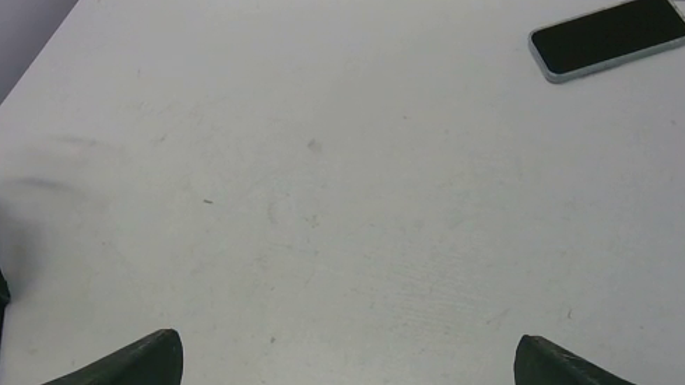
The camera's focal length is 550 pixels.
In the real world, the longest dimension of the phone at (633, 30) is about fifteen centimetres.
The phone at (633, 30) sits fifty-seven centimetres from the camera.
